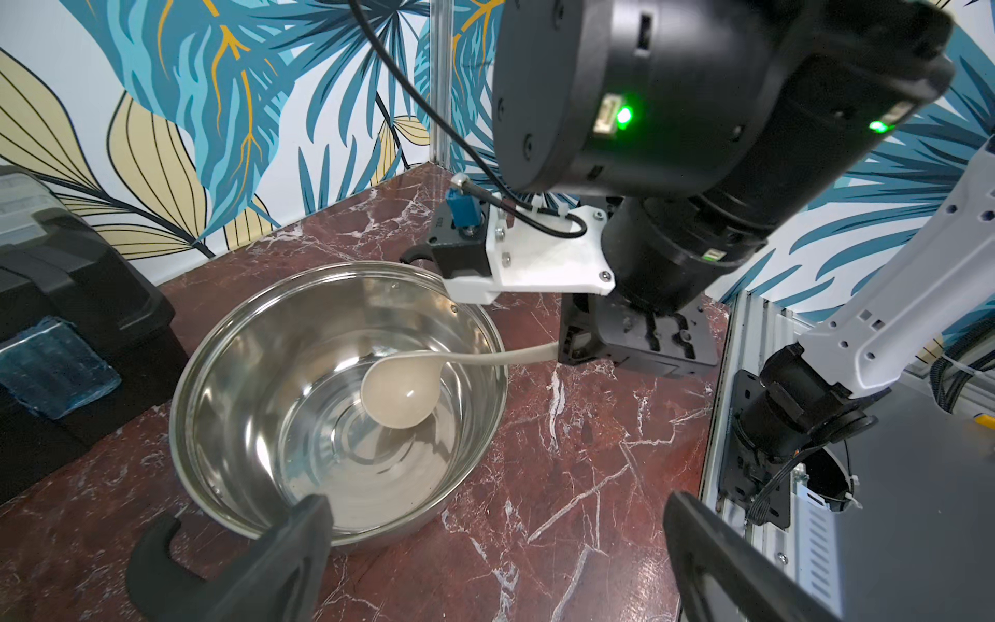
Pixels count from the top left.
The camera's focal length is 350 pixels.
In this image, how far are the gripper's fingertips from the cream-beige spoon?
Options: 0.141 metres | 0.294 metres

0.294 metres

